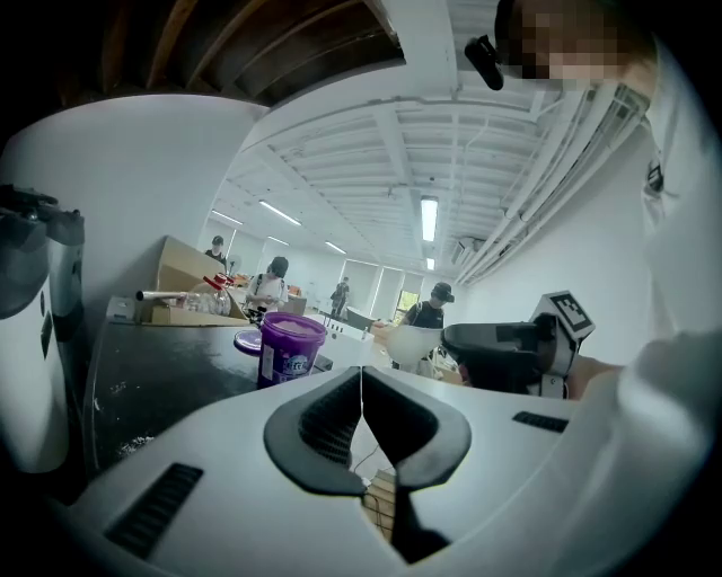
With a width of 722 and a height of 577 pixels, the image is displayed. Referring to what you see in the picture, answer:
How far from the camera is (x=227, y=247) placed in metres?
4.455

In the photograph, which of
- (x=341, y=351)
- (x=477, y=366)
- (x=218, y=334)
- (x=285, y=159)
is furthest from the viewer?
(x=341, y=351)

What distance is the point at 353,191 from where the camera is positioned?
2548 millimetres

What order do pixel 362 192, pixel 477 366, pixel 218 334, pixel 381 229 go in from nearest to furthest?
1. pixel 477 366
2. pixel 218 334
3. pixel 362 192
4. pixel 381 229

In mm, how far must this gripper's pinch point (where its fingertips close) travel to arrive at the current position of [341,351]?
2939

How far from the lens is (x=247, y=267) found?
452.4cm

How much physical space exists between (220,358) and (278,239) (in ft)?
16.348

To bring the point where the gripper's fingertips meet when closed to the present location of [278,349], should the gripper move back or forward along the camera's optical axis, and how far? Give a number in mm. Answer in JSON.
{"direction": "forward", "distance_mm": 229}

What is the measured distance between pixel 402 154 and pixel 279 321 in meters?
1.790

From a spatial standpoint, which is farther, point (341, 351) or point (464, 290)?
point (464, 290)

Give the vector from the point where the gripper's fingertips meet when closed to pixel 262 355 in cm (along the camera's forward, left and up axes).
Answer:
(24.4, 23.5, -11.6)

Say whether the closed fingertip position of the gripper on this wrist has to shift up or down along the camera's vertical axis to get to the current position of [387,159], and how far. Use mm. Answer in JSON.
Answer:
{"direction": "up", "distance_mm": 1475}

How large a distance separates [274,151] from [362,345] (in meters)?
3.226

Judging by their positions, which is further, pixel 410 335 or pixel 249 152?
pixel 249 152

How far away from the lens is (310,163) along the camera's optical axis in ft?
6.745

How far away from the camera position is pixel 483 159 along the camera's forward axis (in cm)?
119.8

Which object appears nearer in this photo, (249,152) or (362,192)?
(249,152)

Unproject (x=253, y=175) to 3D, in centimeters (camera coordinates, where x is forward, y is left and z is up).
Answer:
(252.4, 193.3, 200.5)

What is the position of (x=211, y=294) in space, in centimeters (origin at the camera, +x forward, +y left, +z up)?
(71.7, 75.5, -5.5)

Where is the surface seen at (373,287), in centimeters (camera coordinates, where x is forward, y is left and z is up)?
(475.2, -42.8, -10.7)

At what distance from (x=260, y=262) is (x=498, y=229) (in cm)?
555.7

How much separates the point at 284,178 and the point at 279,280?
1656 mm

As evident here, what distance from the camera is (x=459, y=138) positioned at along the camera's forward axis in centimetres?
109.0

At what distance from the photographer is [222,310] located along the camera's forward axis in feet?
2.516

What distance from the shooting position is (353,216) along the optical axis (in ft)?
11.677

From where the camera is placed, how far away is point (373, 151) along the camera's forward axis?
63.31 inches

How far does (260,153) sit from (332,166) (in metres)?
0.971
